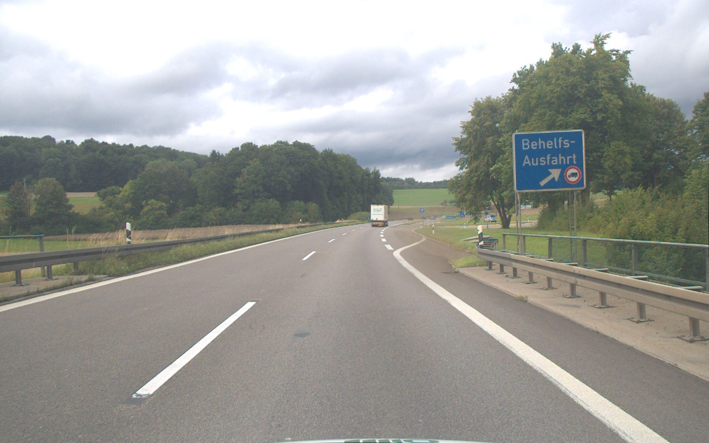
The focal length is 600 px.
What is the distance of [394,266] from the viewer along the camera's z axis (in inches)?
777

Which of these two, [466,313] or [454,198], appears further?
[454,198]

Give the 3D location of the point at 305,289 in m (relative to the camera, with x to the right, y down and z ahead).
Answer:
(-1.19, 1.50, 13.03)

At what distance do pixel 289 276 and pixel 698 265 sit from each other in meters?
11.9

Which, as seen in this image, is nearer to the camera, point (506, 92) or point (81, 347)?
point (81, 347)

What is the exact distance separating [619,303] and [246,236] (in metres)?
26.5

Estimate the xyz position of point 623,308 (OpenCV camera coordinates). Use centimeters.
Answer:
(423, 139, 959)

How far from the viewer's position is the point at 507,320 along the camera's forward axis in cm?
914

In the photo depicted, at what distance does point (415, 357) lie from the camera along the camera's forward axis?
6708 millimetres

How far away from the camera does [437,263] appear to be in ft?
71.1

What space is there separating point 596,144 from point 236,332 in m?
40.1

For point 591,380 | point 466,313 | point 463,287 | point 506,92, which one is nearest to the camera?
point 591,380

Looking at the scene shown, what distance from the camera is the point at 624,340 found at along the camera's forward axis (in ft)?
25.1

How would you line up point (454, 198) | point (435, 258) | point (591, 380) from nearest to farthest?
point (591, 380) → point (435, 258) → point (454, 198)

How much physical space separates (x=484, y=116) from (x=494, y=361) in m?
67.2

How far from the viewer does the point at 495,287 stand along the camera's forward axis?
1388cm

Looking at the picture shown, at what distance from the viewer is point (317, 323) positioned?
894 cm

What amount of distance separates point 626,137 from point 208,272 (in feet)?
124

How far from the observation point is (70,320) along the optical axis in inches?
343

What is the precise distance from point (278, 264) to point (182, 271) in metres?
3.53

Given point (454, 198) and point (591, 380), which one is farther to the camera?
point (454, 198)

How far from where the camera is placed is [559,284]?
512 inches

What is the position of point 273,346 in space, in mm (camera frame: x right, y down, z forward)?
(-1055, 1476, 7199)
